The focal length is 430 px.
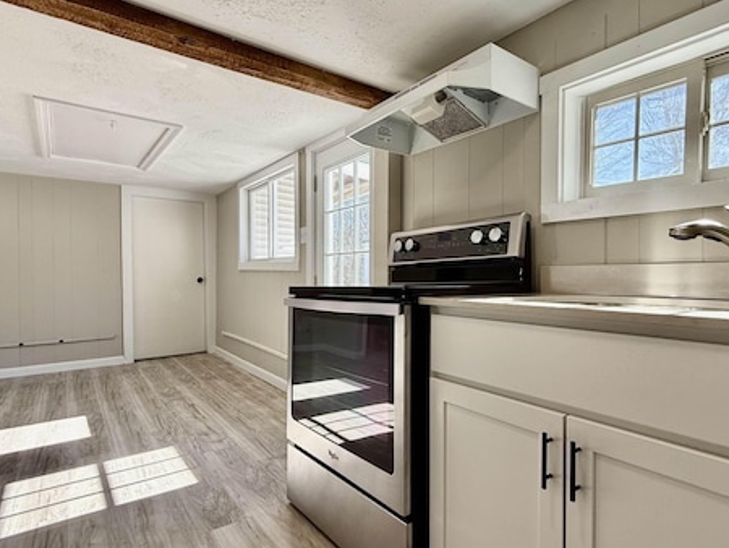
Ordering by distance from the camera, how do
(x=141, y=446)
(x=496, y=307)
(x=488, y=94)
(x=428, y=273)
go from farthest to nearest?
(x=141, y=446) → (x=428, y=273) → (x=488, y=94) → (x=496, y=307)

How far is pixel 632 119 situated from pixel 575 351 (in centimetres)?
100

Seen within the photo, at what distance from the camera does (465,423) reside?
1.21 meters

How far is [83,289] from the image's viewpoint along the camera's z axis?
4774mm

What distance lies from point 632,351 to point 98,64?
8.15 ft

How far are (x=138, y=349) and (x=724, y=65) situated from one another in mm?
5500

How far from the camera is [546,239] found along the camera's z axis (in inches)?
63.6

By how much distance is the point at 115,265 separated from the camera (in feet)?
16.2

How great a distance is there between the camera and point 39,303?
457cm

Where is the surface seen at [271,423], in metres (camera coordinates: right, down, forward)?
(-0.63, 1.03, 2.98)

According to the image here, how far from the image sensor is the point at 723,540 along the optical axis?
717mm

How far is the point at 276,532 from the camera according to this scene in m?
1.72

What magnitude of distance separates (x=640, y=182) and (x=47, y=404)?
13.9ft

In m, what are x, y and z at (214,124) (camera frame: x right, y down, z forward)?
(-1.00, -1.00, 2.97)

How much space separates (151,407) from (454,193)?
2.82 m

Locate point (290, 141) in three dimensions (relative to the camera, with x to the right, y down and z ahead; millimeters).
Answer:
(-555, -1007, 3354)

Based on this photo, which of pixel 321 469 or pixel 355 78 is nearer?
pixel 321 469

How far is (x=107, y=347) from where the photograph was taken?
489cm

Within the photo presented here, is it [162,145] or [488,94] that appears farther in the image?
[162,145]

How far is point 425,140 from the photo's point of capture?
6.96 ft

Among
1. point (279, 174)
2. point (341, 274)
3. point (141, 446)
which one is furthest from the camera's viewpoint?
point (279, 174)

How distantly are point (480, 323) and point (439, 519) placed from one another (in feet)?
2.02

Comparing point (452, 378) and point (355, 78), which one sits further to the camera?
point (355, 78)
